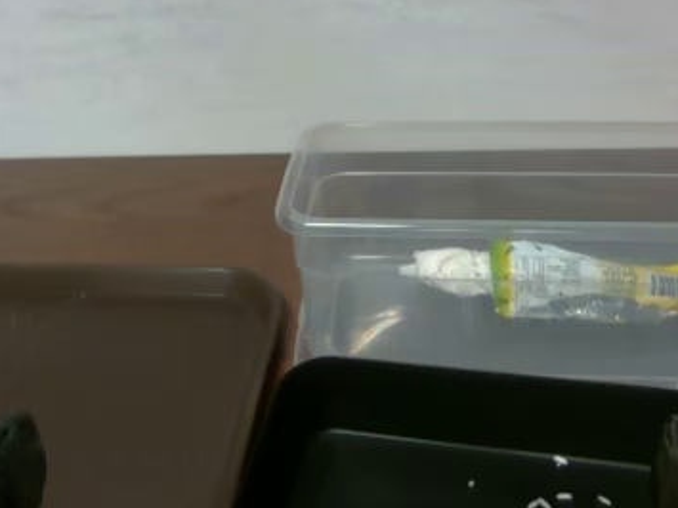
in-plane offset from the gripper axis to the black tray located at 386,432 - Right by 2.2 centimetres, down by 14.2 centimetres.
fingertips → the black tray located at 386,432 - 22.1 centimetres.
